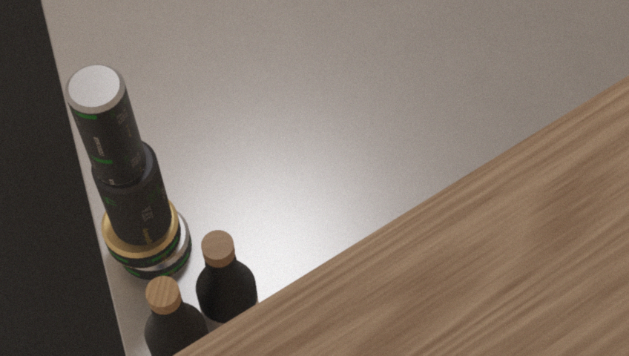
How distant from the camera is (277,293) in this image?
63.2 centimetres

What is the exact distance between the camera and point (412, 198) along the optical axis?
3.971 ft

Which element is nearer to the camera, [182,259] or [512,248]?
[512,248]

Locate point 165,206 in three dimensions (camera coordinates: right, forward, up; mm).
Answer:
(-158, 1073, -30)

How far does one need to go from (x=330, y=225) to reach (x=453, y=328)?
1.898 ft

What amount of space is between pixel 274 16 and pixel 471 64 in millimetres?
267

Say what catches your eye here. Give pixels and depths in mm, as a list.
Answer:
- bottle (170,319): 921 mm

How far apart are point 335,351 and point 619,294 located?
180mm

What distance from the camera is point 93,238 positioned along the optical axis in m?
2.112

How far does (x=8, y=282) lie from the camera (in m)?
2.063

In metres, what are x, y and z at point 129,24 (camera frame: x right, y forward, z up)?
(-0.244, 1.345, 0.202)

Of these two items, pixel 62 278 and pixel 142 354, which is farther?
pixel 62 278

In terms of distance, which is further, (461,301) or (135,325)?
(135,325)

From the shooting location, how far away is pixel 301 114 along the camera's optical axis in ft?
4.171

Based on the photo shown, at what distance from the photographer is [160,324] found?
0.931 m

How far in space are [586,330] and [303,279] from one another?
6.91 inches

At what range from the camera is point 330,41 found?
132.8cm

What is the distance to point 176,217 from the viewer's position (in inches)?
44.24
